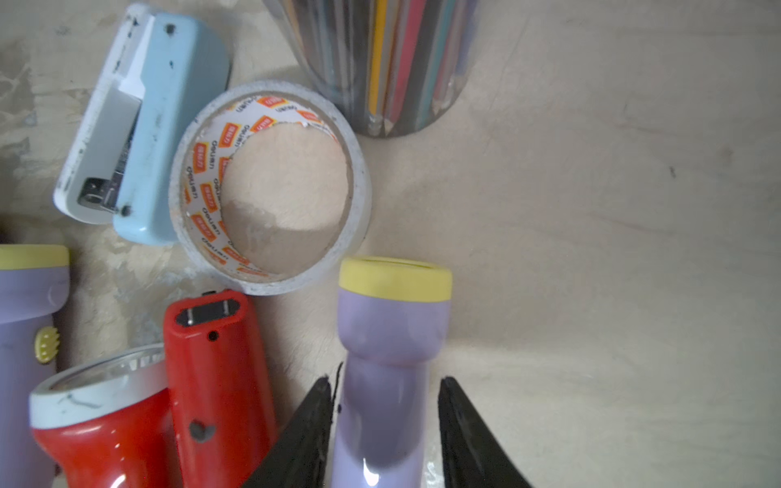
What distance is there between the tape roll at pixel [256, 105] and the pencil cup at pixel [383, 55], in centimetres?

7.4 centimetres

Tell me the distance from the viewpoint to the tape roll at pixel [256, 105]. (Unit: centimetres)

13.2 centimetres

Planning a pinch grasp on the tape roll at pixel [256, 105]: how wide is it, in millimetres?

92 millimetres

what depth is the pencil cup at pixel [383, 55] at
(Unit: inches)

3.6 inches

